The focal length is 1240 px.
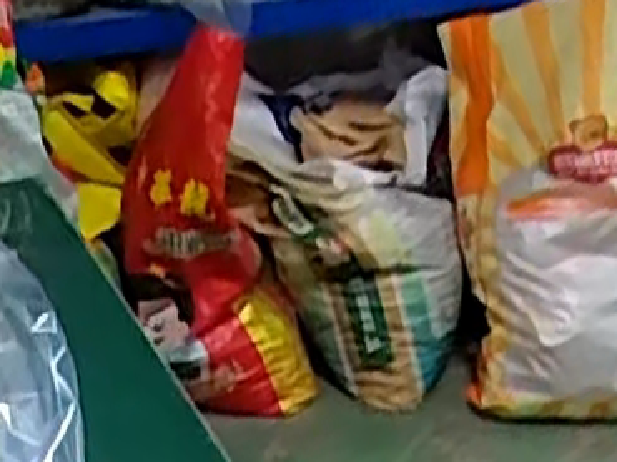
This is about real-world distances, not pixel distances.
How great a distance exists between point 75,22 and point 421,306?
0.672m

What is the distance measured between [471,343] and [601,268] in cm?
25.5

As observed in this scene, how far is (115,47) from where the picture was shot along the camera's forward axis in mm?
1860

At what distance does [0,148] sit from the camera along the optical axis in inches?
61.80

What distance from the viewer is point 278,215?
6.053 feet

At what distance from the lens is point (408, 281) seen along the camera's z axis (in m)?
1.905

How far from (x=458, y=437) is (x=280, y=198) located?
44.1cm

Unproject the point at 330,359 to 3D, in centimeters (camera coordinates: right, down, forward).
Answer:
(3.4, 20.1, 194.8)

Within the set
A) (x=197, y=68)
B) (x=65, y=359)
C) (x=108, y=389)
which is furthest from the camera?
(x=197, y=68)

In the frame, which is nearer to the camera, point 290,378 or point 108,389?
point 108,389

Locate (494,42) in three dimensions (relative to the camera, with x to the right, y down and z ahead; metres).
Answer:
(0.284, -0.288, 1.905)

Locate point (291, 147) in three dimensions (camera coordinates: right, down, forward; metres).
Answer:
(-0.028, -0.141, 2.083)

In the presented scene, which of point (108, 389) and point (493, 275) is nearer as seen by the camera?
point (108, 389)

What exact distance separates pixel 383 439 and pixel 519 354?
23.5 centimetres

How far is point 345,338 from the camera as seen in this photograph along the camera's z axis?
191.9cm

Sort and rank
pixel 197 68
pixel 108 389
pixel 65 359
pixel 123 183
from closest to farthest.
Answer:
pixel 65 359, pixel 108 389, pixel 197 68, pixel 123 183

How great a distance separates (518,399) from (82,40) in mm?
835

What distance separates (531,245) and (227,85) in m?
0.501

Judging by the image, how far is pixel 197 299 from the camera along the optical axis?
1.806 m

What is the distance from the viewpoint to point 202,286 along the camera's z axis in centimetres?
180.1

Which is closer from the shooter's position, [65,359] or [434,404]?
[65,359]

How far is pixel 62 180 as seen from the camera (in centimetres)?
172.0

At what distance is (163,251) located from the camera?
175.2 cm
